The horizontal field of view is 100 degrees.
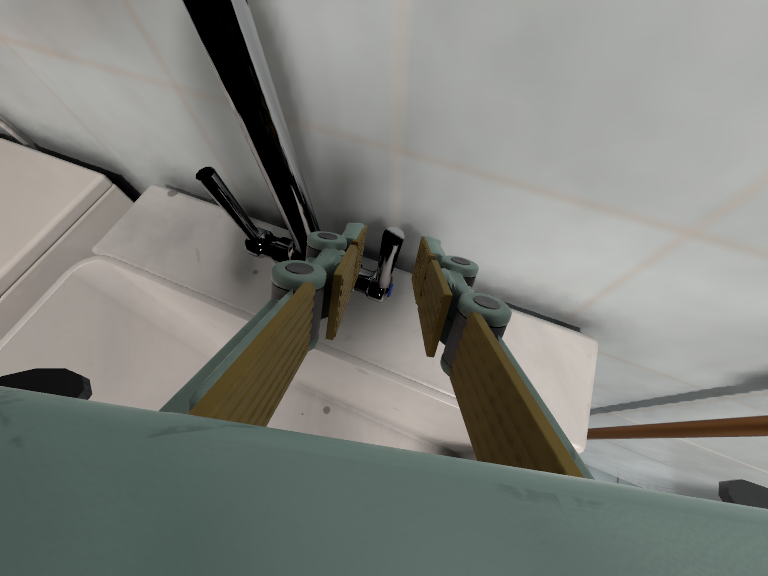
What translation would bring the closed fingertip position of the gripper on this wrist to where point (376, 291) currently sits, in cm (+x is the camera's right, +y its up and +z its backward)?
(-1.0, -1.7, -8.0)

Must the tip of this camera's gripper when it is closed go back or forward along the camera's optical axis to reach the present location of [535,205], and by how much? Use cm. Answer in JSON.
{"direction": "forward", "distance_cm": 3.2}

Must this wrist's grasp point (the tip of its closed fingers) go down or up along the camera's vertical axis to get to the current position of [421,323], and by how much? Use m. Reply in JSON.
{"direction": "down", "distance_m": 0.032}

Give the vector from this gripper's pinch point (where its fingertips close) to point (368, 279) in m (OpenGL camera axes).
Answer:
(-0.017, -0.007, -0.083)

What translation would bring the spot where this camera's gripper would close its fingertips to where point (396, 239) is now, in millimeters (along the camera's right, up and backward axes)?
(5, 18, -13)

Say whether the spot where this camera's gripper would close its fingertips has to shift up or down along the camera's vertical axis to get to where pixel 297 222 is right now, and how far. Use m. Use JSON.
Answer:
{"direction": "up", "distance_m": 0.032}

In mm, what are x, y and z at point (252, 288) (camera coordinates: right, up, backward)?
(-142, -1, -348)

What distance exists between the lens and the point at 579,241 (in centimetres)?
24.5

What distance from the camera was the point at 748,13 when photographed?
0.119m

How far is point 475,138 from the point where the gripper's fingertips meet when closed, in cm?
9.8

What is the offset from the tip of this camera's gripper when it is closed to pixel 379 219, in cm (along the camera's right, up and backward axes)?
(-0.8, 5.4, -12.2)

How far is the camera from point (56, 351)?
37.0 centimetres

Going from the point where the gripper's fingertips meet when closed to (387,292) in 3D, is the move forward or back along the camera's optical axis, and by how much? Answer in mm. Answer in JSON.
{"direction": "forward", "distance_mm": 87}

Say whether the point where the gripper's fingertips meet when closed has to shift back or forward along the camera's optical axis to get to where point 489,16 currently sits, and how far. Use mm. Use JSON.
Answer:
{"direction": "back", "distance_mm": 50}

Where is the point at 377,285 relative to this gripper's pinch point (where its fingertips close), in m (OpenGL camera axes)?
(-0.009, -0.012, -0.078)

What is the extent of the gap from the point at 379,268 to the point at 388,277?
1.5 centimetres

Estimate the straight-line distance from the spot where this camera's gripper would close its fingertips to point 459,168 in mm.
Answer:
92

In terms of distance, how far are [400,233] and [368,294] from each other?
0.276ft

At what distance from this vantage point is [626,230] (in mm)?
220
